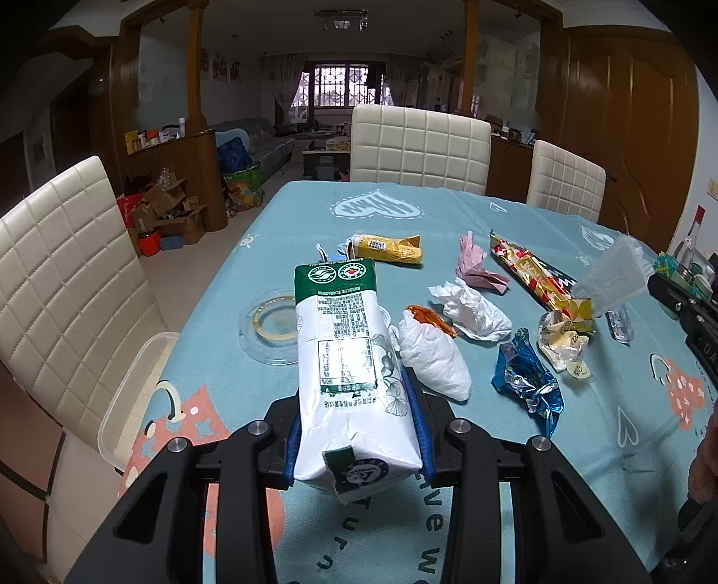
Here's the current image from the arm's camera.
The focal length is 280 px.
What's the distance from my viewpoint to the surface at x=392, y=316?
26.8cm.

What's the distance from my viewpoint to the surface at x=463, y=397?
19.1cm.

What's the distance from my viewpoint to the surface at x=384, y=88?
438.0cm.

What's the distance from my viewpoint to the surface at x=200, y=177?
177.7cm.

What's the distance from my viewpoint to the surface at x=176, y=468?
5.2cm.

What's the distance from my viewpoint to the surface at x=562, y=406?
17.0cm.

